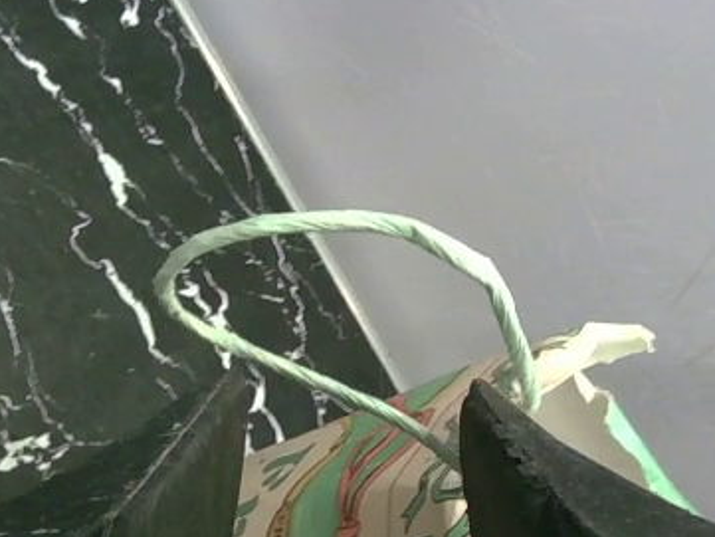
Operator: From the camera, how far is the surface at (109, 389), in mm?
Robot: I'd say 356 mm.
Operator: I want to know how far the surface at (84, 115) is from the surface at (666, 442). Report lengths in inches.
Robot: 16.6 in or so.
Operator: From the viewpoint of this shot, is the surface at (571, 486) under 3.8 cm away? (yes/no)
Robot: No
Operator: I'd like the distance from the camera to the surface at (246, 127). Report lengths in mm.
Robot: Approximately 482 mm.
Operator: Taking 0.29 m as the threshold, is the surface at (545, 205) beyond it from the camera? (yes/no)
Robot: Yes
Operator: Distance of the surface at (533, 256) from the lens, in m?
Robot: The surface at (533, 256) sits about 0.494 m away.
